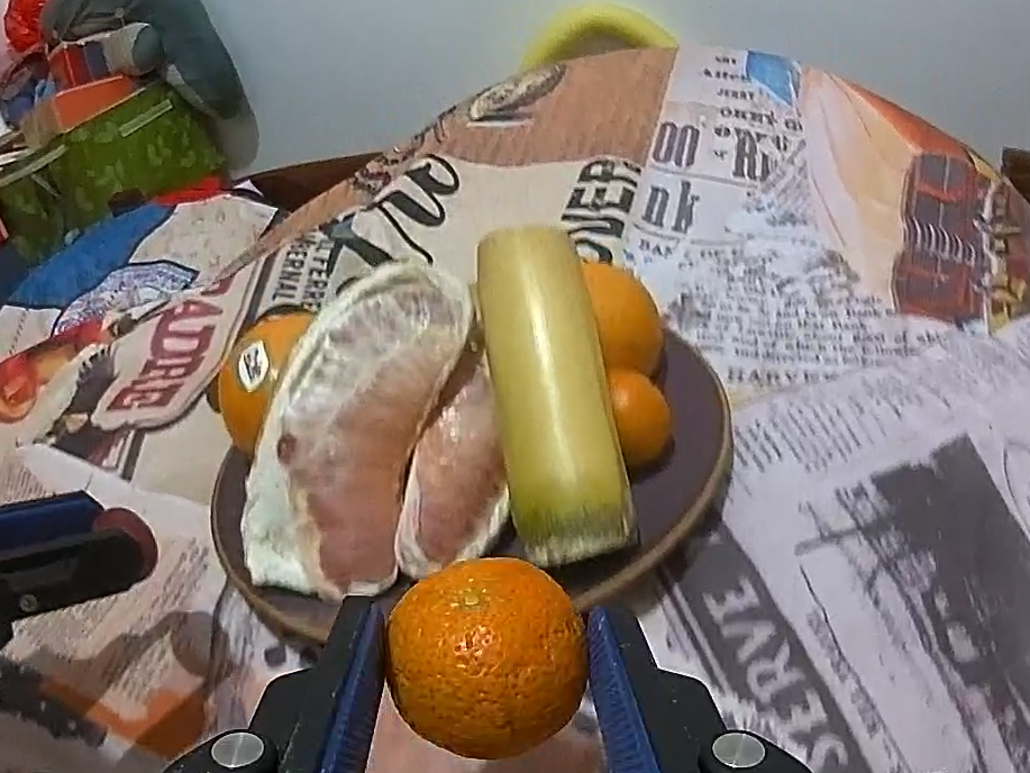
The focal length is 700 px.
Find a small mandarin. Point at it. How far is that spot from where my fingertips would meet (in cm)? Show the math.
Where the fingertips would meet: pixel (484, 644), depth ≈ 12.9 cm
Small mandarin: pixel (484, 657), depth ≈ 10.8 cm
Ahead = object depth - fingertip depth = 10.8 - 12.9 = -2.1 cm
Right of the fingertips ≈ 0.0 cm
Down from the fingertips ≈ -0.4 cm
Total distance = √(ahead² + right² + down²) = √((-2.1)² + 0.0² + (-0.4)²) = 2.1 cm
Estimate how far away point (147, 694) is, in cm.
20.9
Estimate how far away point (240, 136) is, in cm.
160.8
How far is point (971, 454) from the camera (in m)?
0.217
